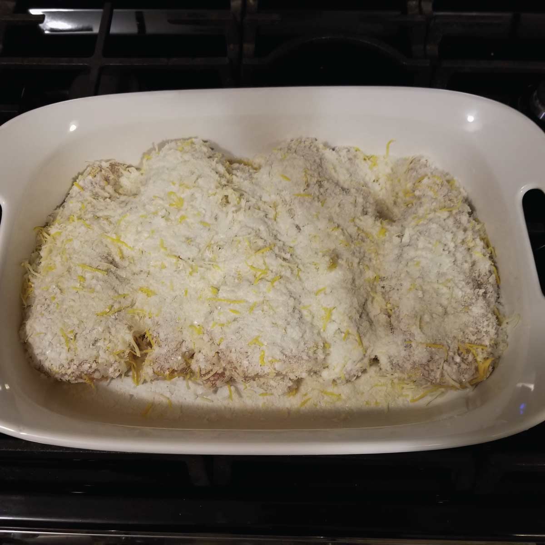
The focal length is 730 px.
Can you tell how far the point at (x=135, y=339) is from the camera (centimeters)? 48.4 cm.
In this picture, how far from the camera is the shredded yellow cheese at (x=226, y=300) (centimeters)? 46.9 cm.
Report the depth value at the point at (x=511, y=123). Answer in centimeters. 49.1 cm.
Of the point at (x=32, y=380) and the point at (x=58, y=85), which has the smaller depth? The point at (x=32, y=380).
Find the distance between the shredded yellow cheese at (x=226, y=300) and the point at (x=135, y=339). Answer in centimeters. 6.9 cm.
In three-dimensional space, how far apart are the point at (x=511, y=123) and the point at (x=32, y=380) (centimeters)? 36.0 cm.
